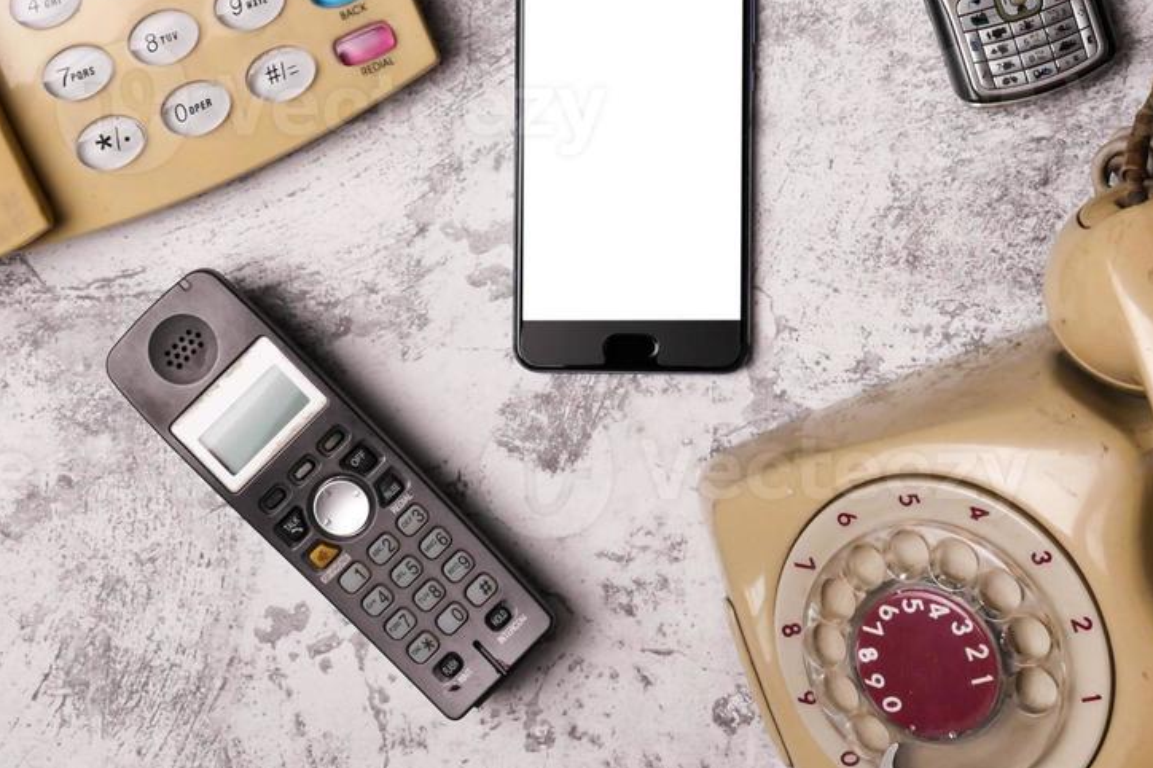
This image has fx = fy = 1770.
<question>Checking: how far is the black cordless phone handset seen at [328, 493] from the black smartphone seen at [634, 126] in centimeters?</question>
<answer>About 15.3 cm apart.</answer>
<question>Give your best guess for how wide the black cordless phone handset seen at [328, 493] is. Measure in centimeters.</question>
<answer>I'd say 5.0 cm.</answer>
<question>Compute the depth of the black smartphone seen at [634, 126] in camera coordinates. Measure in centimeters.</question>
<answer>The depth is 57.3 cm.</answer>
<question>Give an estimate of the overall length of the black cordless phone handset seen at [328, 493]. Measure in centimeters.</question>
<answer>It's 16.3 cm long.</answer>
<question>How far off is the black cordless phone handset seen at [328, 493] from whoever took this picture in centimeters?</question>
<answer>It's roughly 57.0 cm from the lens.</answer>
